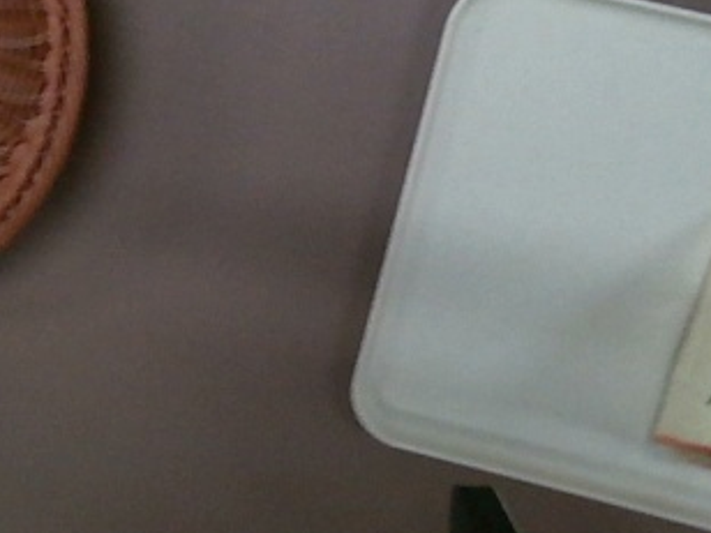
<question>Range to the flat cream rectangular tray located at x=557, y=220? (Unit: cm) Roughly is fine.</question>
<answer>49 centimetres</answer>
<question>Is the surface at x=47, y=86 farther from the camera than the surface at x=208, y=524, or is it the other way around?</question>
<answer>the surface at x=208, y=524</answer>
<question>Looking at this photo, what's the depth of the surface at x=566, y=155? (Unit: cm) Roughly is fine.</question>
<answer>48 centimetres</answer>
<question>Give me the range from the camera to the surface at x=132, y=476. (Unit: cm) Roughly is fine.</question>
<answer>54 centimetres</answer>
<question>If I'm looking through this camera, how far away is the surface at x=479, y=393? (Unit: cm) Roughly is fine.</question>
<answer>52 centimetres</answer>
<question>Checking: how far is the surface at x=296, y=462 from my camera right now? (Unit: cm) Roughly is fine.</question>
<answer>53 centimetres</answer>
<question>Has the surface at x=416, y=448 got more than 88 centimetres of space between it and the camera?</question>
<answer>no</answer>
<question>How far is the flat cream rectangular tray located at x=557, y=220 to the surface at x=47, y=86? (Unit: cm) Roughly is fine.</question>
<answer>28 centimetres</answer>
